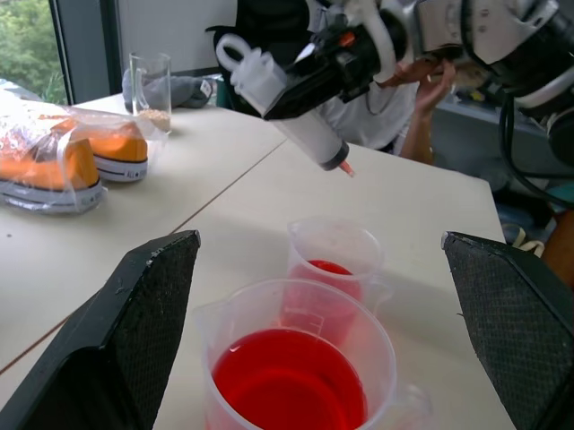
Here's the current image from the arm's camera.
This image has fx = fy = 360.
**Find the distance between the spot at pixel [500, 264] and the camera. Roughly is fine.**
About 3 in from the camera.

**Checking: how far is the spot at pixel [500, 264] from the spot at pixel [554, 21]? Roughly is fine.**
Roughly 11 in in a straight line.

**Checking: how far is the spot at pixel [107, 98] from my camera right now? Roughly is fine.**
27 in, roughly.

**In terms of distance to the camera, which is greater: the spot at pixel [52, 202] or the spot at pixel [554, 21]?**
the spot at pixel [52, 202]

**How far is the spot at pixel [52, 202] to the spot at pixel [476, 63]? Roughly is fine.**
Best guess: 16 in.

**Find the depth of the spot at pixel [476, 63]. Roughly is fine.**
Close to 11 in.

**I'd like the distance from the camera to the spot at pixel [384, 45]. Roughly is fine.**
Approximately 10 in.

